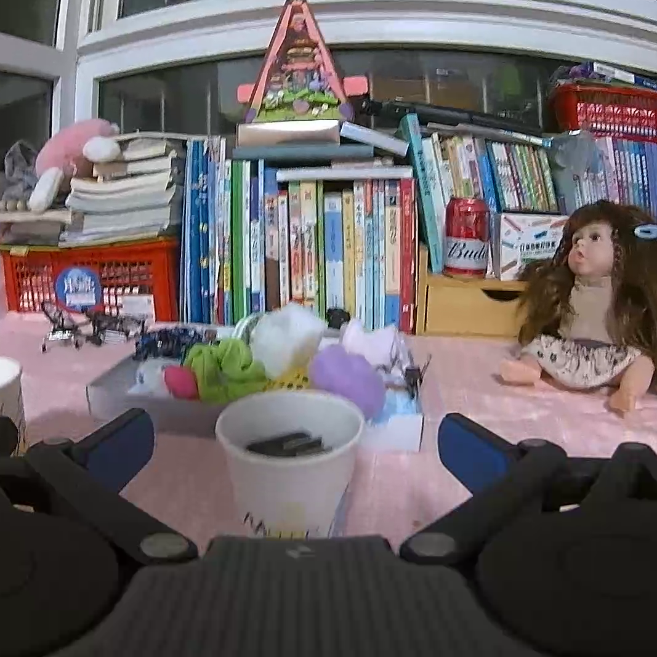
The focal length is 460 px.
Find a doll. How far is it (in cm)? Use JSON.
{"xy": [604, 318], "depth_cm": 43.7}
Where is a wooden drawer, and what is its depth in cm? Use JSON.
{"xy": [454, 306], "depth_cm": 63.9}
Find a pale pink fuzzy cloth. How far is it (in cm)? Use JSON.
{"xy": [399, 490], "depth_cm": 30.4}
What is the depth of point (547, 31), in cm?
66.4
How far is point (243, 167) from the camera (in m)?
0.677
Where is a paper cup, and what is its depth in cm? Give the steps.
Pixel: (290, 498)
Edge pixels: (228, 464), (354, 464)
Size in pixels = 354 - 228 = 126 px
Actual size: about 6.0 cm
Distance = focal length * actual size / size in pixels = 460 * 6.0 / 126 = 21.9 cm
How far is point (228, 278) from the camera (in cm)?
71.1
